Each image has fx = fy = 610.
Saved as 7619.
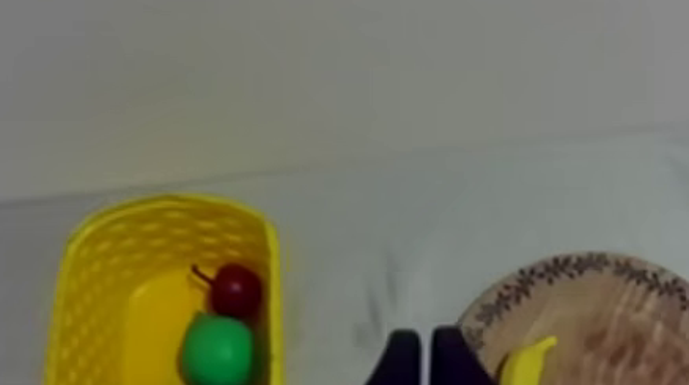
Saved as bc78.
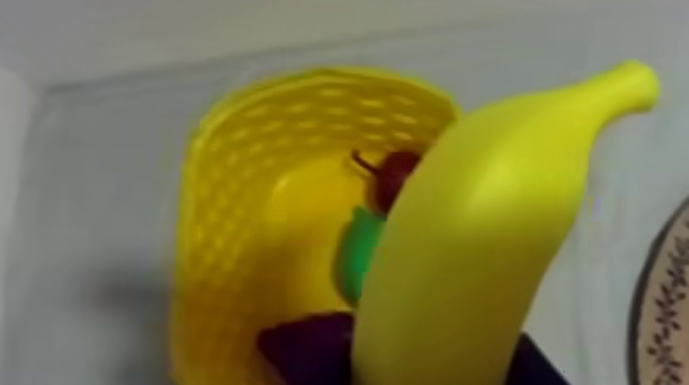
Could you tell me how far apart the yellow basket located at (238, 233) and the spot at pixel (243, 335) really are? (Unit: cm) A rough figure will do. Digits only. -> 8
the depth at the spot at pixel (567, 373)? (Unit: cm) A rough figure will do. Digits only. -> 43
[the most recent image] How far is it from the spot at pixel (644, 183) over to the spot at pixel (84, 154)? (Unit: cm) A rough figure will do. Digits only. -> 53
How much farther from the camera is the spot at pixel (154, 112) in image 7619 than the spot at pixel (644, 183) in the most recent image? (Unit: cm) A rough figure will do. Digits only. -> 13
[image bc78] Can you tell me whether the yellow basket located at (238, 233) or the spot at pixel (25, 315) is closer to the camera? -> yellow basket located at (238, 233)
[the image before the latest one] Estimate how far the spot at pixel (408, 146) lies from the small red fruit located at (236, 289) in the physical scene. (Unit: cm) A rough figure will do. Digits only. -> 26
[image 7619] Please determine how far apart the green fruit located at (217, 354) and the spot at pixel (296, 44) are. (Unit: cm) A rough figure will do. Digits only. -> 29
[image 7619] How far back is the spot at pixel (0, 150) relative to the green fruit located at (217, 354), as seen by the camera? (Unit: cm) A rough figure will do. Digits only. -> 11
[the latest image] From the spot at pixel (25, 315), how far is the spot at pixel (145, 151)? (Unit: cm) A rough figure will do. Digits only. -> 21
